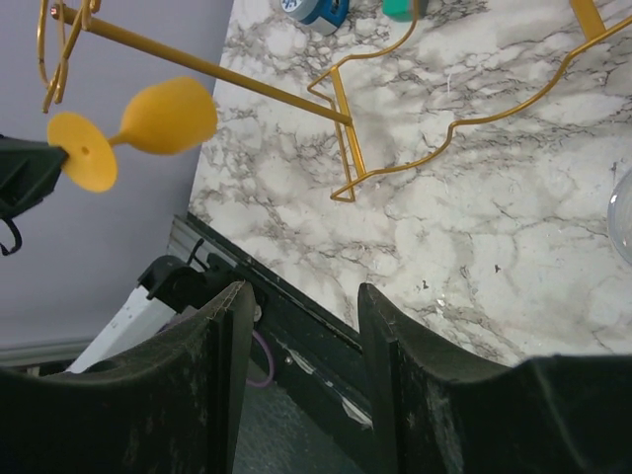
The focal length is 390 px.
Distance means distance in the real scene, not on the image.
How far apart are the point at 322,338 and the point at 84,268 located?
56.3cm

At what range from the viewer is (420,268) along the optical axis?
1.383 ft

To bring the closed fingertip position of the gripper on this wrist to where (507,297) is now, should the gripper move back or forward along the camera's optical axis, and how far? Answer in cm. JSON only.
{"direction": "forward", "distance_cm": 20.6}

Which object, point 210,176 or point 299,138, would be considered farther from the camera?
point 210,176

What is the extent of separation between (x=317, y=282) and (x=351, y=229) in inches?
3.66

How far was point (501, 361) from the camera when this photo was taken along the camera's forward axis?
0.354m

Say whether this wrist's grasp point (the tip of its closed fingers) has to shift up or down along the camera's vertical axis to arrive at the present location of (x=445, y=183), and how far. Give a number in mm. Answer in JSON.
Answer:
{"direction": "up", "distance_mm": 79}

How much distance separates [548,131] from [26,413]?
0.393 meters

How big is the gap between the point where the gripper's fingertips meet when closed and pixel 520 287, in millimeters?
273

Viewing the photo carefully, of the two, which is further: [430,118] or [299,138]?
[299,138]

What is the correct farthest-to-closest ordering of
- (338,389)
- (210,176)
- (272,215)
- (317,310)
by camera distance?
(210,176) > (272,215) > (317,310) > (338,389)

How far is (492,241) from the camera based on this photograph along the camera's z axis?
14.46 inches

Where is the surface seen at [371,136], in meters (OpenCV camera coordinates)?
(0.066, -0.128, 0.481)

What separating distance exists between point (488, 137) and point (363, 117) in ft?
0.555

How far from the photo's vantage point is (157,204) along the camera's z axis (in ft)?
2.774

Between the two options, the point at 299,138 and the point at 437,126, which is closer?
the point at 437,126

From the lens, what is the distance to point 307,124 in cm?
56.9

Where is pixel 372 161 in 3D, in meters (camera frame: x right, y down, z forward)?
(0.066, -0.097, 0.477)

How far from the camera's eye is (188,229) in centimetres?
82.9

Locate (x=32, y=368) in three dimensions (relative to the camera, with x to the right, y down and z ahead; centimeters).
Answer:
(-56.4, 25.3, 75.1)

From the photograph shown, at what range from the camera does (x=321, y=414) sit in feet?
1.679

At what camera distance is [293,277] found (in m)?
0.572

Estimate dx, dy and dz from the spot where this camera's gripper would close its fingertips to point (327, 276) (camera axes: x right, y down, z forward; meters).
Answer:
(0.017, 0.030, 0.373)

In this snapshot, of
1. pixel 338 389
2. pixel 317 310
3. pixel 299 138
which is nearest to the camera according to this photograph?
pixel 338 389

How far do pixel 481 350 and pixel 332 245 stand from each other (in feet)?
0.744

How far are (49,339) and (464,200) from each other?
33.60 inches

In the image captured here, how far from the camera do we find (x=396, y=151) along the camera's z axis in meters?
0.452
